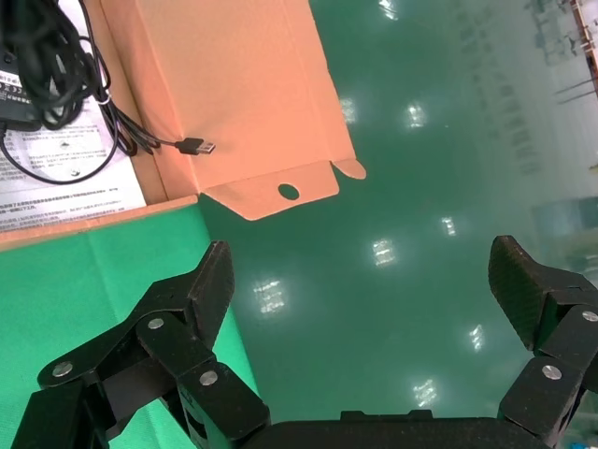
The estimated depth of the point at (277, 130) from the camera is 40.4 cm.
The point at (221, 431) lies at roughly 7.1 cm from the camera.
Between the point at (97, 147) and the point at (20, 139), the distance is 5.5 cm.
